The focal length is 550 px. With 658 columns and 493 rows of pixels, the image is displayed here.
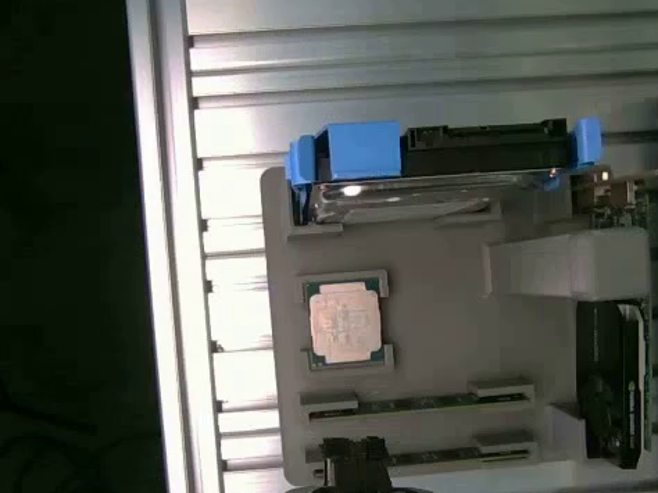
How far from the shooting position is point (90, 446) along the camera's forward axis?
113.8 cm

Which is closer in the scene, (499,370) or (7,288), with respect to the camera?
(499,370)

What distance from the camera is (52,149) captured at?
1.15 metres

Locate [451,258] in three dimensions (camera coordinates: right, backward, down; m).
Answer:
(0.074, -0.334, 0.008)

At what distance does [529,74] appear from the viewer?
36.5 cm

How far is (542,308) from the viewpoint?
1.087ft

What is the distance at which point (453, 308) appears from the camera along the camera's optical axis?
0.33 metres

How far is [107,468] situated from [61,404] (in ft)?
0.56

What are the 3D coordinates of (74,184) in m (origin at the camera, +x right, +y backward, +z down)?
(-0.537, -1.151, -0.131)

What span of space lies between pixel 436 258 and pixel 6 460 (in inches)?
47.02

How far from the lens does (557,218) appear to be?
0.31 m

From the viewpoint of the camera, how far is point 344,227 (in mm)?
329

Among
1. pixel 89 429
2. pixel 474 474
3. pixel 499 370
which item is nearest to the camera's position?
pixel 499 370

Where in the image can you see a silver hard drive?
[406, 196]

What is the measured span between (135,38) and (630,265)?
317 millimetres

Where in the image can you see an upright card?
(614,379)

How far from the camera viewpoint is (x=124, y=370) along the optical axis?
1148 millimetres

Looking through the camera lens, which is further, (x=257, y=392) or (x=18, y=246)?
(x=18, y=246)

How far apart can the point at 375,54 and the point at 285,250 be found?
14.2cm

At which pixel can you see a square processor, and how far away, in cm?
(344, 324), 32.1 cm
